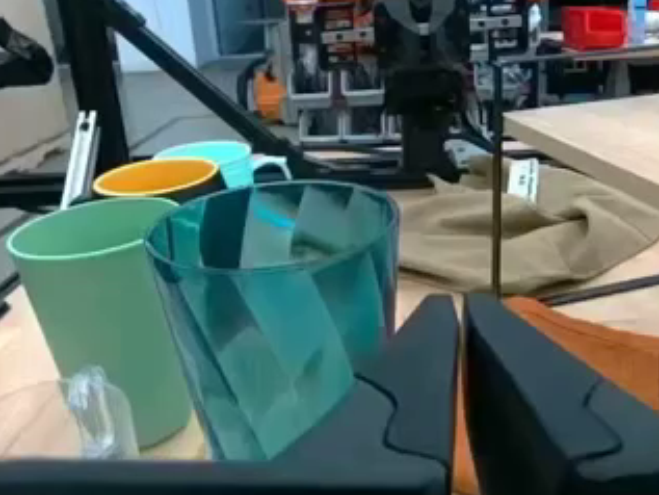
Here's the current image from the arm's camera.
Operator: How far off is the spot at pixel (630, 437) from the spot at pixel (452, 209)? (in centimetres) Tell me briefly.
Robot: Roughly 58.0 cm.
Operator: Which is at less depth: the spot at pixel (630, 437) or the spot at pixel (597, 25)? Tell me briefly.
Robot: It's the spot at pixel (630, 437).
Operator: Does the spot at pixel (541, 412) or the spot at pixel (570, 138) sit farther from the camera? Tell me briefly.
Robot: My answer is the spot at pixel (570, 138).
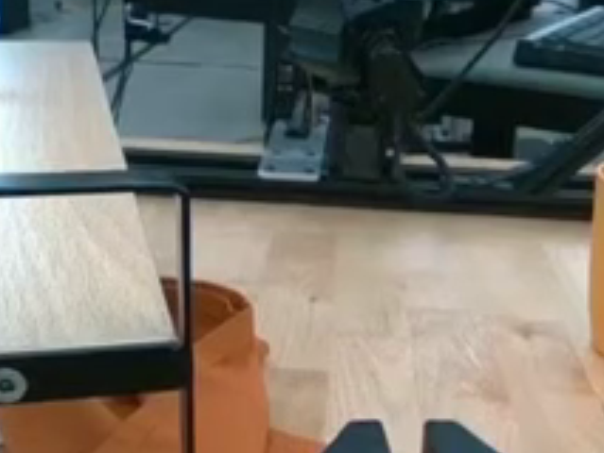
Operator: How far off is the spot at pixel (38, 117) from the spot at pixel (511, 307)? (in centimetres) Tell me briefly.
Robot: Roughly 33.0 cm.
Operator: Which is at less depth: the spot at pixel (77, 321) or the spot at pixel (21, 431)? Tell me briefly.
Robot: It's the spot at pixel (77, 321).
Operator: Does the spot at pixel (100, 307) or the spot at pixel (375, 259) sit farther from the camera? Tell me briefly.
Robot: My answer is the spot at pixel (375, 259).
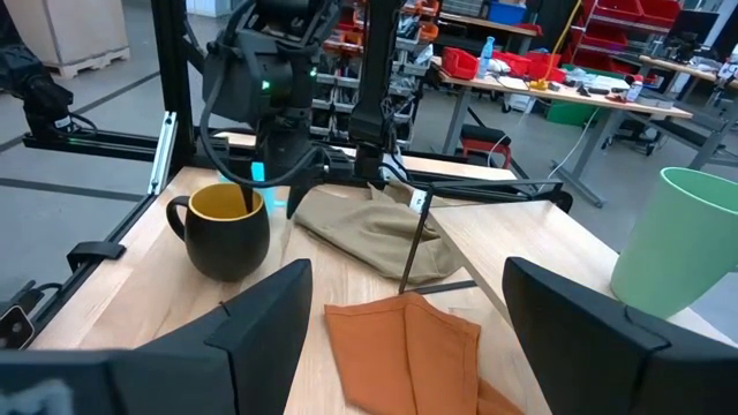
Operator: How far off is the spot at pixel (299, 88) from the spot at pixel (571, 296)? (in centimetres) Tell me briefly.
Robot: Roughly 36.9 cm.
Operator: Which is at less depth: the spot at pixel (571, 296) or the spot at pixel (299, 88)? Tell me briefly.
Robot: It's the spot at pixel (571, 296).
Operator: Does the spot at pixel (90, 46) or the spot at pixel (610, 39) sit farther from the camera? Tell me briefly.
Robot: My answer is the spot at pixel (610, 39).
